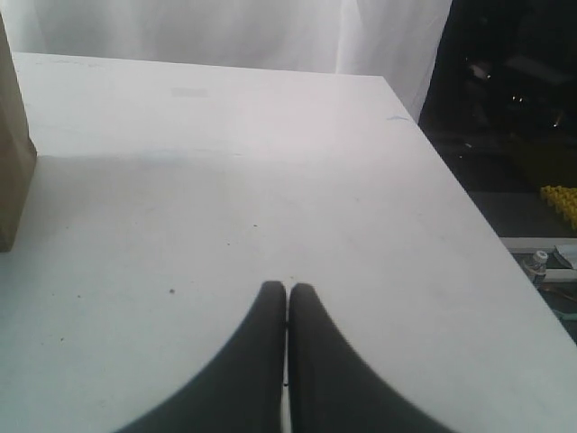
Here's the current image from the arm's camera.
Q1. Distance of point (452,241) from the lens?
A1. 41.9cm

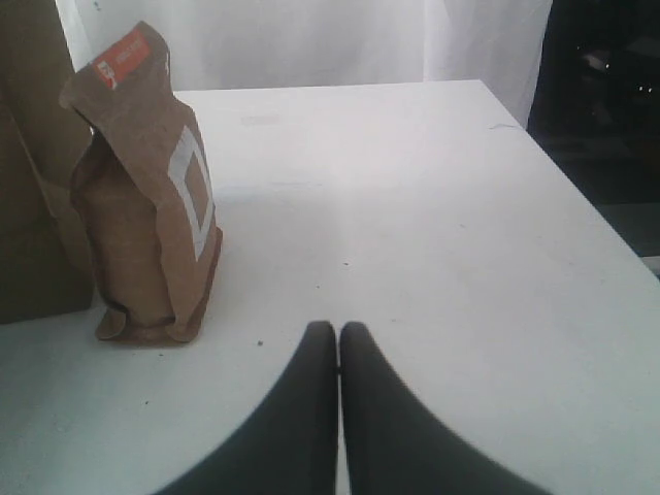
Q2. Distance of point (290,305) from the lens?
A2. 36.7cm

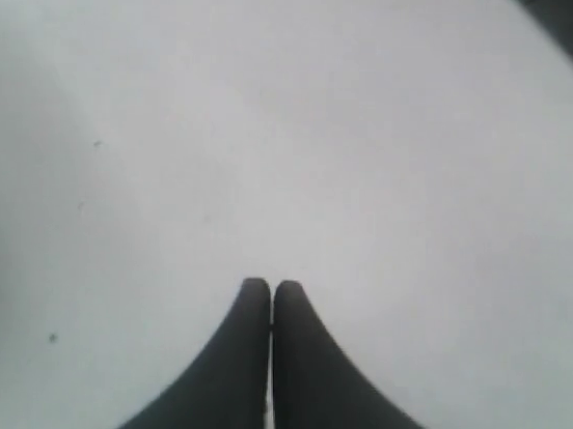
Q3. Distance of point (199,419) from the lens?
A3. 6.9cm

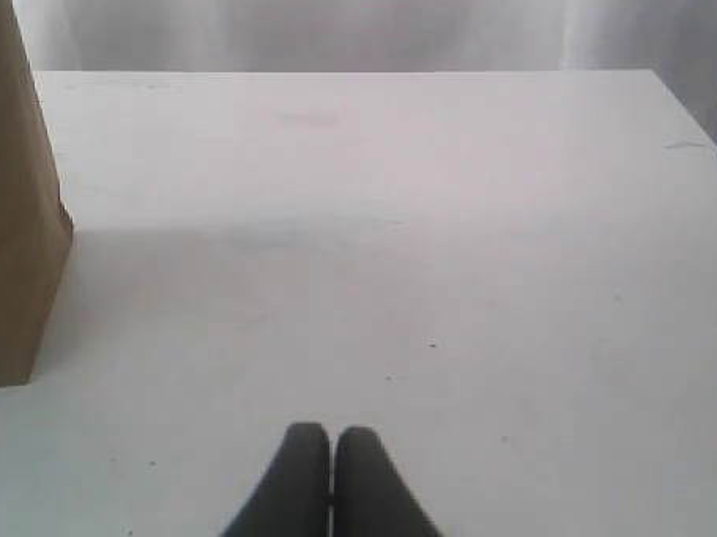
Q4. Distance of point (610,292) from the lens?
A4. 43.2cm

